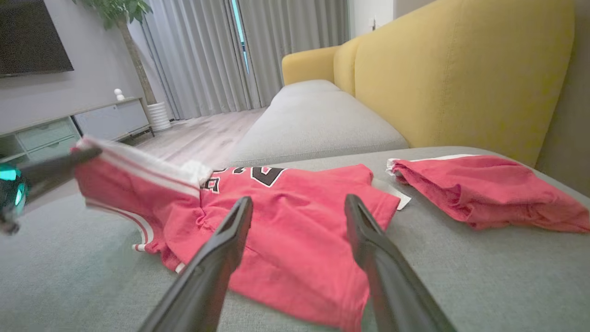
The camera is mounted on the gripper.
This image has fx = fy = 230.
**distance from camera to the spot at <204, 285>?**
Roughly 0.07 m.

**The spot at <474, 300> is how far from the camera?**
Somewhere near 0.18 m.

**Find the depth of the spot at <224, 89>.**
Somewhere near 3.53 m.

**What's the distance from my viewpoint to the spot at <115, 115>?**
The depth is 2.28 m.

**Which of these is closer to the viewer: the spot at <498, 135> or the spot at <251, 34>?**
the spot at <498, 135>

